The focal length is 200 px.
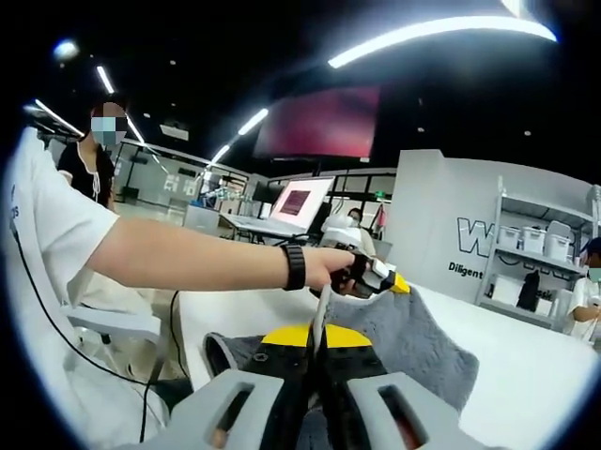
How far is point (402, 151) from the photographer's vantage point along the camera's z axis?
9.184 ft

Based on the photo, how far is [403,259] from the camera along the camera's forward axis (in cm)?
261.3

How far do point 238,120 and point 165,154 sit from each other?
10.581 ft

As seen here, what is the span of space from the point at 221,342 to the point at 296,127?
2.731 feet

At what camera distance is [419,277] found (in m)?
2.428

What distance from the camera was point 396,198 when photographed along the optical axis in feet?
9.158

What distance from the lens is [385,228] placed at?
9.360 ft

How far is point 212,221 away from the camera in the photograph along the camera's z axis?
3.234m

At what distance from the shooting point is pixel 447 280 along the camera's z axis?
215.9cm

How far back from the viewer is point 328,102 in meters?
0.696

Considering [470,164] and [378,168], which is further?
[378,168]

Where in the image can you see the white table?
[526, 375]

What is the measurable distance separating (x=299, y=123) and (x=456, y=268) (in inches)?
101.11

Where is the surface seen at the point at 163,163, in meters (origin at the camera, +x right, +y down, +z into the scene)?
(-4.490, -2.161, 4.526)

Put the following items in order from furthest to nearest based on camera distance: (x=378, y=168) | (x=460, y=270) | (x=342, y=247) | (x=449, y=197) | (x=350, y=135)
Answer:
(x=378, y=168)
(x=449, y=197)
(x=460, y=270)
(x=350, y=135)
(x=342, y=247)

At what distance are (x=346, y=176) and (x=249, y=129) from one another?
240.2cm

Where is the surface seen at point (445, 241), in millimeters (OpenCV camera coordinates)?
(1833, 97, 2267)

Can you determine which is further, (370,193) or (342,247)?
(370,193)
